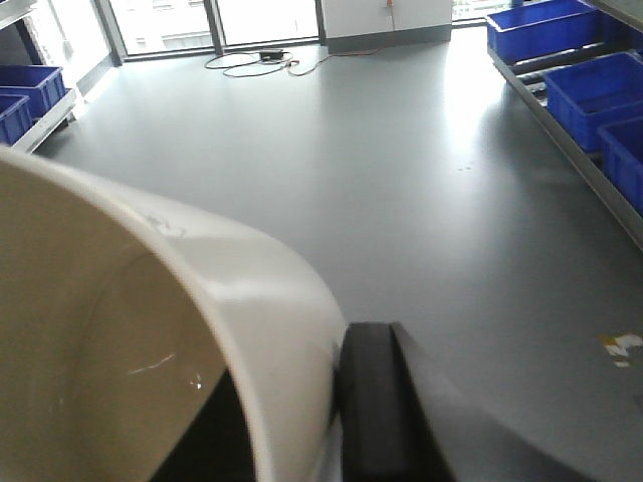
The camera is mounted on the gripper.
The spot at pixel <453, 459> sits 0.2 feet from the camera.
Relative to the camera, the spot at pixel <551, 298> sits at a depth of 4.9 feet.
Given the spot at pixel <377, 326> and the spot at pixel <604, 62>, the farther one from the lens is the spot at pixel <604, 62>.
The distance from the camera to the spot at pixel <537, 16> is 8.6 feet.
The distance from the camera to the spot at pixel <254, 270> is 0.3 feet.
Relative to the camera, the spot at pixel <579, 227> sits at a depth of 5.7 feet.
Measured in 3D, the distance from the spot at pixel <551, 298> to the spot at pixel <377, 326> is 5.1 feet.
